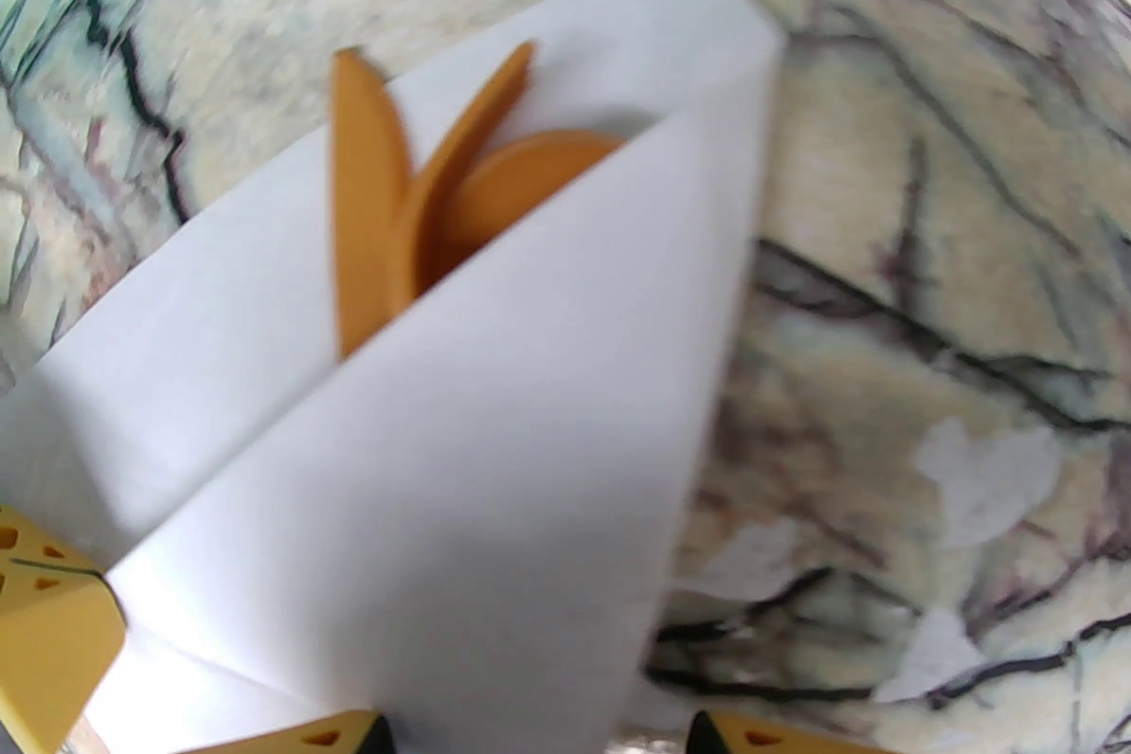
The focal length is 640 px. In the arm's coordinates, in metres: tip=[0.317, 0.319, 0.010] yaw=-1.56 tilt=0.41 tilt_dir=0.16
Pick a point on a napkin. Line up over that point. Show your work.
Napkin: pixel (431, 531)
Going straight down, the gripper lands at: (561, 697)
Error right in the picture: about -0.018 m
Error up in the picture: about 0.029 m
Picture right, in the arm's axes = (cos(yaw), sin(yaw)) = (cos(-1.56), sin(-1.56)) = (0.011, -1.000)
Picture up, in the arm's axes = (-sin(yaw), cos(yaw)) = (1.000, 0.011)
Move = error right * picture right + error up * picture up = -0.018 * (0.011, -1.000) + 0.029 * (1.000, 0.011) = (0.029, 0.018) m
Target = tip + move = (0.317, 0.319) + (0.029, 0.018) = (0.346, 0.337) m
Distance to move = sqrt(0.029^2 + 0.018^2) = 0.034 m
Lined up before the move (within 0.02 m)? 0.034 >= 0.02, so no
